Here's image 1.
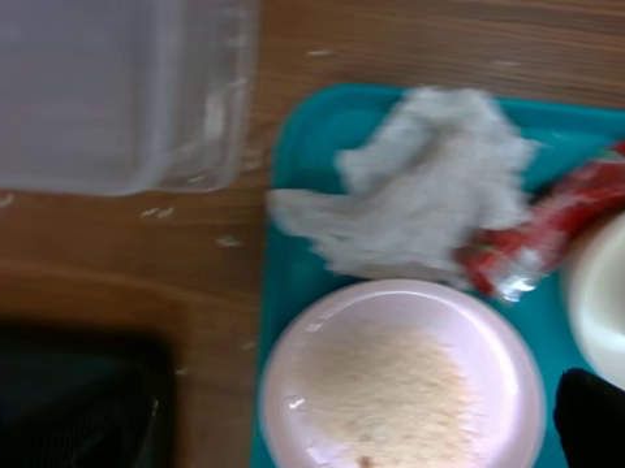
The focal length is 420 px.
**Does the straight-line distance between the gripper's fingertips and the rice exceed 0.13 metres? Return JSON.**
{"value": true}

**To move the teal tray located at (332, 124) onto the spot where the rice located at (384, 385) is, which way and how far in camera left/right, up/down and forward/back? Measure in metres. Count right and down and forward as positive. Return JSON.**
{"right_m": 0.035, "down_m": 0.178, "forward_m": 0.017}

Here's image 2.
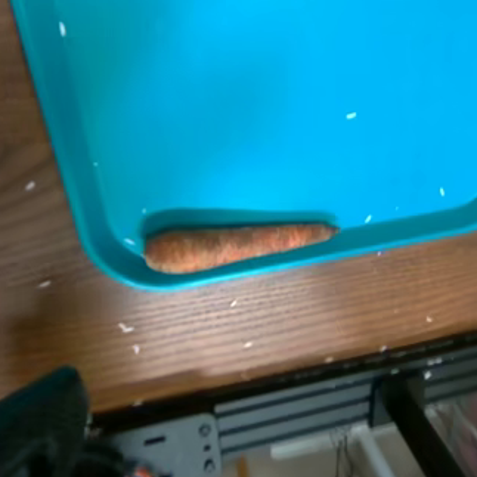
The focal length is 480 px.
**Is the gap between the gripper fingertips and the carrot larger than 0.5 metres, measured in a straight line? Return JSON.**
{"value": false}

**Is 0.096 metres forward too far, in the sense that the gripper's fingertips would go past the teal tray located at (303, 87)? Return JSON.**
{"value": false}

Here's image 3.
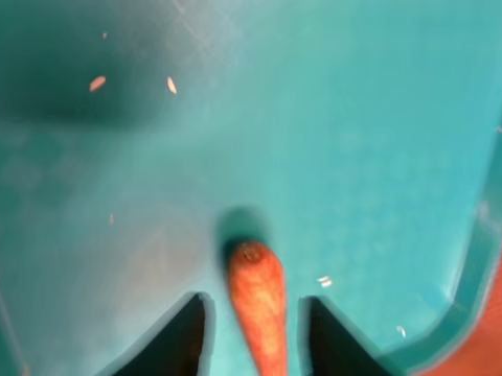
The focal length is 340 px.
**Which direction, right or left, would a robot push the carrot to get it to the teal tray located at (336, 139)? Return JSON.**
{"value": "right"}

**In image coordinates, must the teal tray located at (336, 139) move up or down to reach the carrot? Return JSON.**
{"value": "down"}

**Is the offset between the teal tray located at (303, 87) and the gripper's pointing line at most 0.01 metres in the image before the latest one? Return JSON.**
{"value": false}

